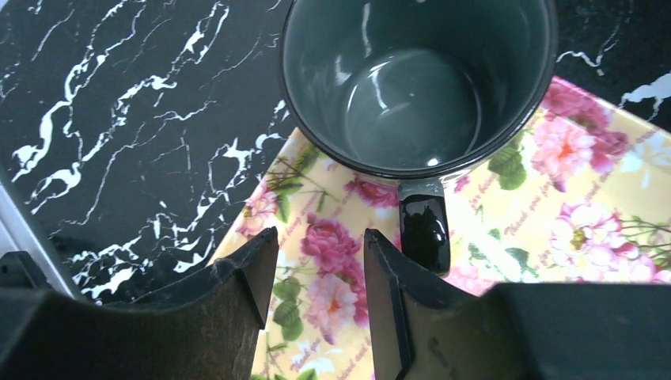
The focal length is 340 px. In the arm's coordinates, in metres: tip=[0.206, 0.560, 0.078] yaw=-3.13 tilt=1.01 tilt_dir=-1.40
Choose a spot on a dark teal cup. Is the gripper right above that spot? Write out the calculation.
Dark teal cup: at (418, 75)
Going straight down, the gripper lands at: (344, 233)
Error right in the image: about 0.045 m
Error up in the image: about 0.082 m
Image right, in the arm's axes = (cos(yaw), sin(yaw)) = (cos(-3.13), sin(-3.13)) = (-1.000, -0.012)
Image up, in the arm's axes = (-sin(yaw), cos(yaw)) = (0.012, -1.000)
Move = error right * image right + error up * image up = 0.045 * (-1.000, -0.012) + 0.082 * (0.012, -1.000) = (-0.044, -0.083) m
Target = tip + move = (0.206, 0.560) + (-0.044, -0.083) = (0.162, 0.477) m
Distance to move = sqrt((-0.044)^2 + (-0.083)^2) = 0.094 m
Lined up (within 0.02 m)? 0.094 >= 0.02, so no
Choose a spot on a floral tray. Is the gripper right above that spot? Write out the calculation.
Floral tray: at (560, 209)
Going straight down, the gripper lands at: (344, 233)
Error right in the image: about 0.113 m
Error up in the image: about 0.011 m
Image right, in the arm's axes = (cos(yaw), sin(yaw)) = (cos(-3.13), sin(-3.13)) = (-1.000, -0.012)
Image up, in the arm's axes = (-sin(yaw), cos(yaw)) = (0.012, -1.000)
Move = error right * image right + error up * image up = 0.113 * (-1.000, -0.012) + 0.011 * (0.012, -1.000) = (-0.113, -0.012) m
Target = tip + move = (0.206, 0.560) + (-0.113, -0.012) = (0.093, 0.548) m
Distance to move = sqrt((-0.113)^2 + (-0.012)^2) = 0.114 m
Lined up (within 0.02 m)? 0.114 >= 0.02, so no
